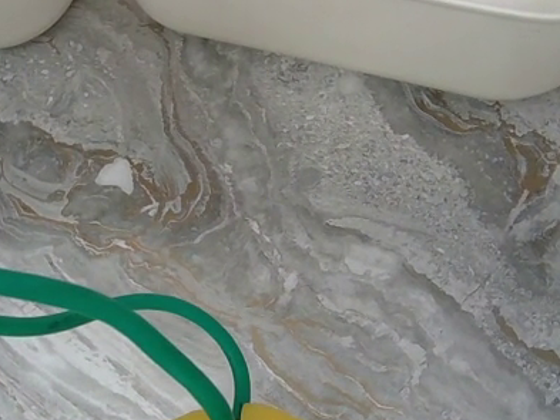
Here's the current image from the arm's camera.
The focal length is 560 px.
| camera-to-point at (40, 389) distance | 24.6 cm |
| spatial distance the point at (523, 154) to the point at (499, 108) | 2.5 cm |
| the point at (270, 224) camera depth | 26.6 cm |
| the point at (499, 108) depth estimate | 27.7 cm |
